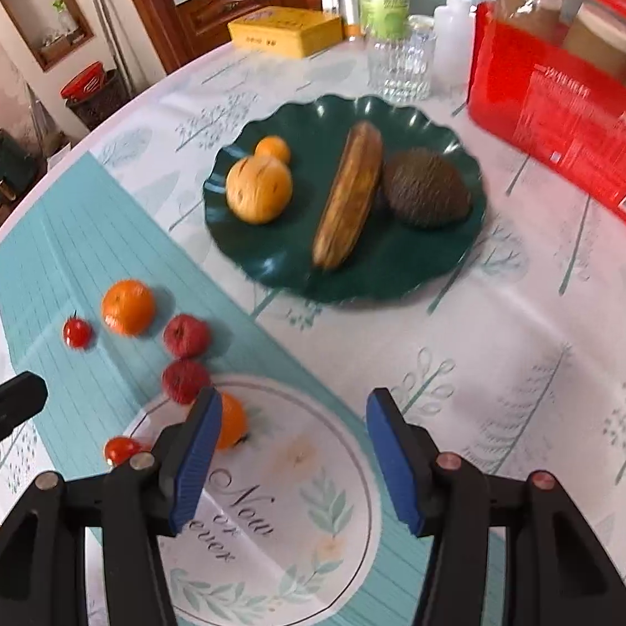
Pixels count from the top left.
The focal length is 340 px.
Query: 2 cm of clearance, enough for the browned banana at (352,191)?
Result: No
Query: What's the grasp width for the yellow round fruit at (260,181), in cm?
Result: 5.2 cm
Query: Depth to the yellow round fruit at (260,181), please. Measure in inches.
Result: 9.4 in
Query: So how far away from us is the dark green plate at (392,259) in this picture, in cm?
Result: 24.6 cm
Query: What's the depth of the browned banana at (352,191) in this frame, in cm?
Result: 22.5 cm
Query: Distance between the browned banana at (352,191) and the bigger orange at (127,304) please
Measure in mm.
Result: 186 mm
